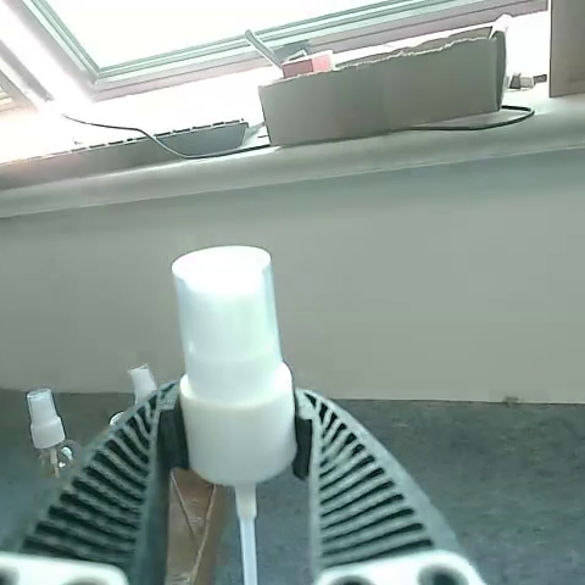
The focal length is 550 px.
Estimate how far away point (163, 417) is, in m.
0.112
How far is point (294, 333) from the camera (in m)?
0.554
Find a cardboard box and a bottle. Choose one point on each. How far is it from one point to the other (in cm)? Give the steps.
Cardboard box: pixel (447, 78), depth: about 37.3 cm
Bottle: pixel (57, 451), depth: about 41.9 cm
Gap in the image plane: about 38.7 cm
Depth gap = 41.9 - 37.3 = 4.6 cm
Straight-line distance = sqrt(gap in the image plane^2 + depth gap^2) = sqrt(38.7^2 + 4.6^2) = 39.0 cm
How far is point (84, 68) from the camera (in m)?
0.866
